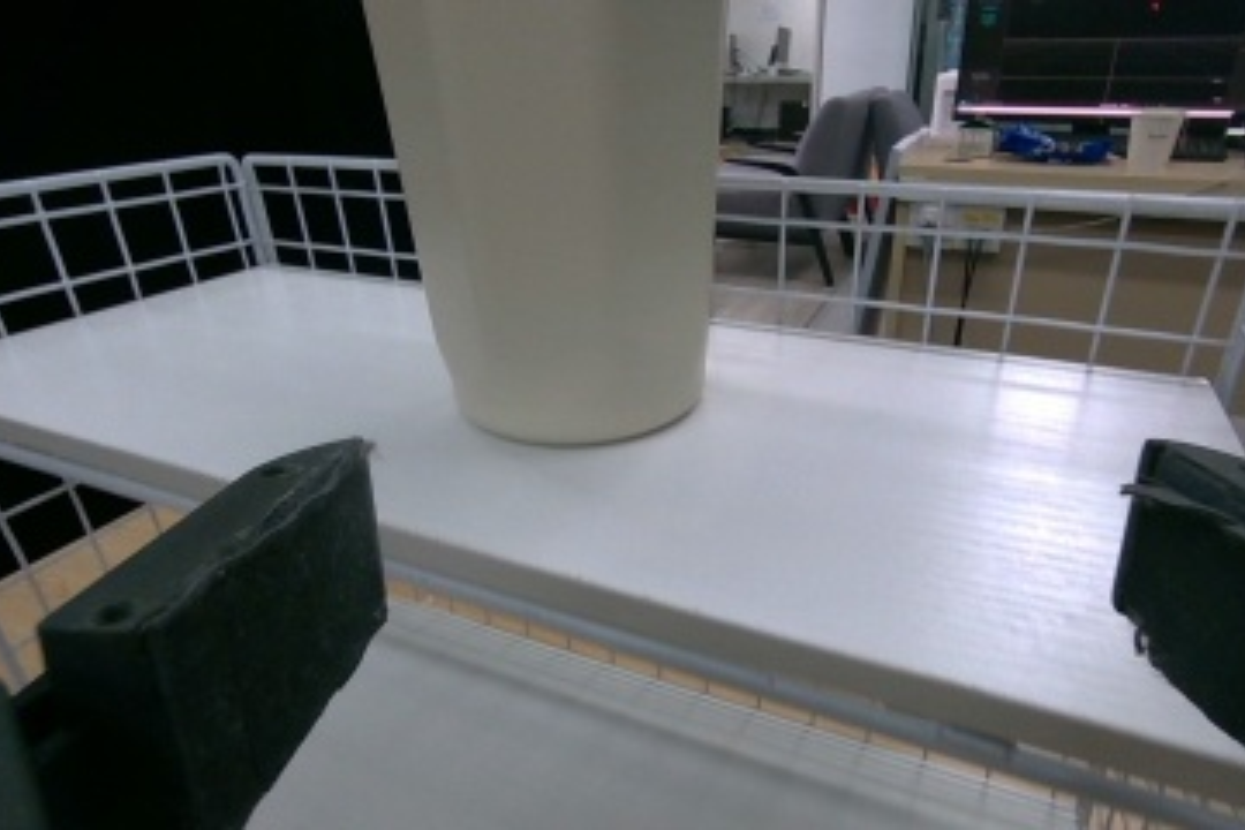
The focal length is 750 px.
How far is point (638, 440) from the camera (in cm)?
19.0
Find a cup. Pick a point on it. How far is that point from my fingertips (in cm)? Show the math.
Where the fingertips would meet: pixel (742, 458), depth ≈ 11.2 cm
Cup: pixel (558, 209), depth ≈ 16.0 cm
Forward = object depth - fingertip depth = 16.0 - 11.2 = 4.8 cm
Right of the fingertips ≈ -3.5 cm
Down from the fingertips ≈ -5.0 cm
Distance = √(forward² + right² + down²) = √(4.8² + (-3.5)² + (-5.0)²) = 7.8 cm
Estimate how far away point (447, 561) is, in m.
0.154
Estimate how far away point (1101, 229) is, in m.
1.357
